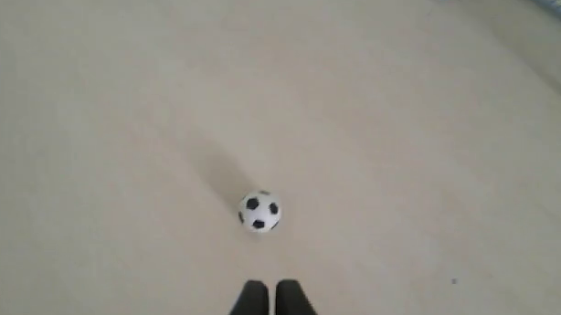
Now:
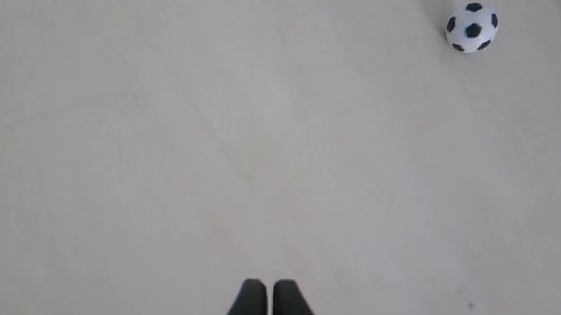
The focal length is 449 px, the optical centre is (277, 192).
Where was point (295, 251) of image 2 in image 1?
[289, 256]
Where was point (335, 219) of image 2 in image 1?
[318, 228]
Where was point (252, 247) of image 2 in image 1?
[255, 258]
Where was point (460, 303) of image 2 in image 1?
[445, 278]
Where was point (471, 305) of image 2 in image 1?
[454, 281]
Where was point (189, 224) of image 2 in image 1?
[207, 248]
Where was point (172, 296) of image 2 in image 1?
[200, 299]
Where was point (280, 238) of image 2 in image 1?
[276, 248]
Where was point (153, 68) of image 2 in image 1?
[174, 155]
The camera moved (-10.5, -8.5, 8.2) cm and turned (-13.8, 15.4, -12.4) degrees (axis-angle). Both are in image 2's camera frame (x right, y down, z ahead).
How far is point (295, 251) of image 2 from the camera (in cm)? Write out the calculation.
Same point in image 1: (289, 256)
Lens distortion: small
Corrected for the turn = (289, 256) rotated by (13.8, -15.4, 12.4) degrees = (164, 135)
Disparity in x = 164 − 295 = -131 px
Pixels from centre = 164 − 277 = -113 px
Depth = (focal length × move right − pixels from centre × move ahead) / disparity = (449 × (-10.5) − (-113) × 8.2) / (-131) = (-4714.5 − (-926.6)) / (-131) = -3787.9 / (-131) = 28.9 cm
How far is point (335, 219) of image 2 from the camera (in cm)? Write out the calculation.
Same point in image 1: (318, 228)
Lens distortion: small
Corrected for the turn = (318, 228) rotated by (13.8, -15.4, 12.4) degrees = (200, 114)
Disparity in x = 200 − 335 = -135 px
Pixels from centre = 200 − 277 = -77 px
Depth = (focal length × move right − pixels from centre × move ahead) / disparity = (449 × (-10.5) − (-77) × 8.2) / (-135) = (-4714.5 − (-631.4)) / (-135) = -4083.1 / (-135) = 30.2 cm
